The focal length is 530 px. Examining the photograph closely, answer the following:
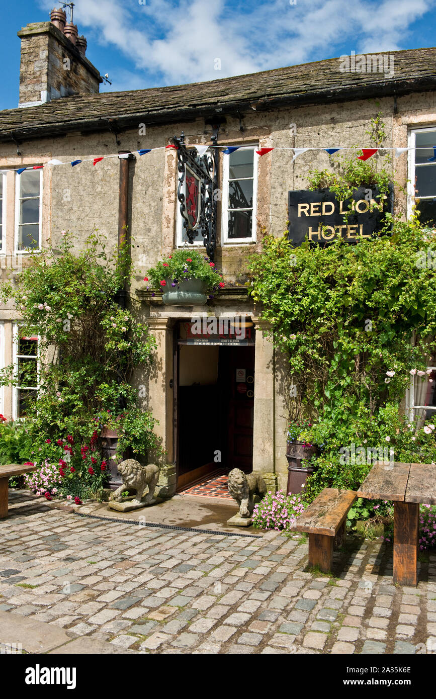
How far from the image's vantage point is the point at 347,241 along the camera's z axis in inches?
279

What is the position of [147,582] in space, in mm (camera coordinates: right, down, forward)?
(-656, 2173, 4941)

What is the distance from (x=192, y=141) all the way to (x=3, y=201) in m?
3.68

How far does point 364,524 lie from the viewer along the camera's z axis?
251 inches

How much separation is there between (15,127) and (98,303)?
143 inches

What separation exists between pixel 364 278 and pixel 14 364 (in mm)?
5859

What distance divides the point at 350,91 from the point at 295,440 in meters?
4.73

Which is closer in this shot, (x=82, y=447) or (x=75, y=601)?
(x=75, y=601)

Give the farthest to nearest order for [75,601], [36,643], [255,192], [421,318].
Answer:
1. [255,192]
2. [421,318]
3. [75,601]
4. [36,643]

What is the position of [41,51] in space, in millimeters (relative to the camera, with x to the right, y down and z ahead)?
(-3486, -5885, 10469)

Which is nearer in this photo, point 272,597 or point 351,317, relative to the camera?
point 272,597

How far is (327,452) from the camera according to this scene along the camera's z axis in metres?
6.87

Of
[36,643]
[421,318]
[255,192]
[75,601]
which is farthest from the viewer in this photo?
[255,192]

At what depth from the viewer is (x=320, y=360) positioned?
7.03 meters

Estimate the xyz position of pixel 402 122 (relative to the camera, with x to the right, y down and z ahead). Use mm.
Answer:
(2458, -3032, 7078)

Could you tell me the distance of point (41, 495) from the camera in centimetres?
810

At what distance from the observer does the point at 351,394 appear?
6.93 m

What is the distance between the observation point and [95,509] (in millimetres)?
7504

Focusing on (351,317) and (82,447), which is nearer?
(351,317)

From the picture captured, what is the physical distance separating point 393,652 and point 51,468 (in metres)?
5.96

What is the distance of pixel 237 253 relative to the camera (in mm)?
7891

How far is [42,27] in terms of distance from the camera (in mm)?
10422

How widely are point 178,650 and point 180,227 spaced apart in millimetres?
6138
